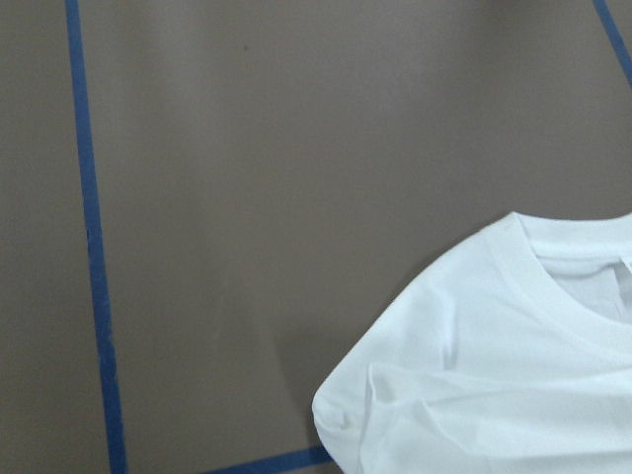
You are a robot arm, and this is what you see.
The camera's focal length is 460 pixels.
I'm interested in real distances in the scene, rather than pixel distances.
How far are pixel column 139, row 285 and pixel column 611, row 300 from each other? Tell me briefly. Roughly 29.9cm in a straight line.
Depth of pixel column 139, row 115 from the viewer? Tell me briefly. About 31.7cm from the camera.
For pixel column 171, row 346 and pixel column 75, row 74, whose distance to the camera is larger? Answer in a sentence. That's pixel column 75, row 74.
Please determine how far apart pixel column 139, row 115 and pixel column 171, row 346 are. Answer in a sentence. It's about 15.9cm.
